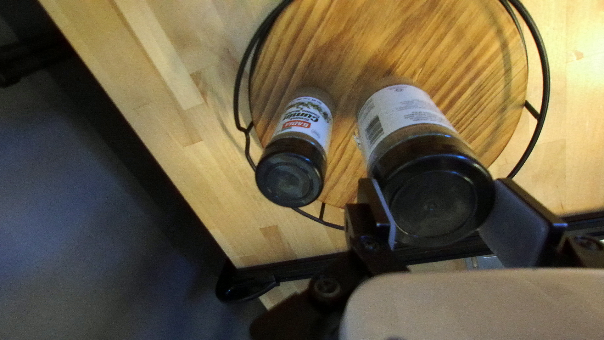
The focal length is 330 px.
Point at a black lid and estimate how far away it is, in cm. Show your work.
Location: (290, 170)
Endpoints: (286, 206), (293, 137)
Size in pixels = √((293 − 286)² + (206 − 137)²) = 69 px
Physical size ≈ 4.5 cm
Depth = focal length × physical size / size in pixels = 330 × 4.5 / 69 = 21.5 cm
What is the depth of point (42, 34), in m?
0.47
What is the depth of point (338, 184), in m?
0.34
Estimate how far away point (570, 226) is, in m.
0.34
